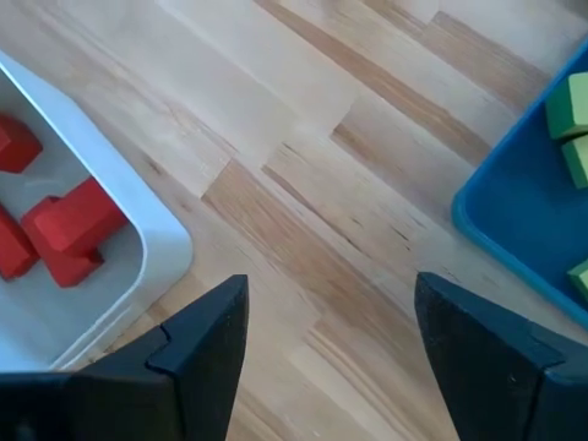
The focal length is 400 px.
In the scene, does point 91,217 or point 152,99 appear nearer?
point 91,217

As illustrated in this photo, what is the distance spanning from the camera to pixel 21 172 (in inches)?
11.93

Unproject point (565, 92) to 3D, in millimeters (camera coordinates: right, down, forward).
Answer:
(156, -74, 224)

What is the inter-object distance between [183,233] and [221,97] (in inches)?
3.99

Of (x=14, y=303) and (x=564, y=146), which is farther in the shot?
(x=14, y=303)

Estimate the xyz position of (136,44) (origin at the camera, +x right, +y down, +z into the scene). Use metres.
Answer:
(-0.118, -0.132, 0.298)

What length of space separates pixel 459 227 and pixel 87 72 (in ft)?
0.960

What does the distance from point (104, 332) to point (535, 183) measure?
28.1 cm

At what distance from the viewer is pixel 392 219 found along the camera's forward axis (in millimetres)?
265

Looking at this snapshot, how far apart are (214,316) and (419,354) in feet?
0.710

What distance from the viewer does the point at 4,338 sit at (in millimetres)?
253

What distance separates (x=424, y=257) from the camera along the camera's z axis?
0.261 meters

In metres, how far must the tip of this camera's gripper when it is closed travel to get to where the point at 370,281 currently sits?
0.163

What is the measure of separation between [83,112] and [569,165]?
1.113 feet

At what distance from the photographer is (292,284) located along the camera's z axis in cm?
27.1

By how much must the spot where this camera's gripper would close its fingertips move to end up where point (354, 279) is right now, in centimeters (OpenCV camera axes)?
(2.9, 2.1, 15.7)

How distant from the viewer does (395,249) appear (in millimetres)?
264

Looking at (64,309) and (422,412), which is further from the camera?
(64,309)

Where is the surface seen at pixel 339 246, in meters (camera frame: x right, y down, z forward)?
(0.031, 0.018, 0.269)

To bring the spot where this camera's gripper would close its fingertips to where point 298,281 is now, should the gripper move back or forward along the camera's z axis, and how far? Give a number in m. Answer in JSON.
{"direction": "forward", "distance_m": 0.162}

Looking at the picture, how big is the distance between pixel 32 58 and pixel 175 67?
12.0cm

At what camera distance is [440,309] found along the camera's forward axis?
8.9 centimetres

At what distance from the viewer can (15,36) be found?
1.029 ft

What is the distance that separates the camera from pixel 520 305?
0.830 feet

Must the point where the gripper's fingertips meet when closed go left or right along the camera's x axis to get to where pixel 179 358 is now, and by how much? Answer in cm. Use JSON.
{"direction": "left", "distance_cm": 3.0}
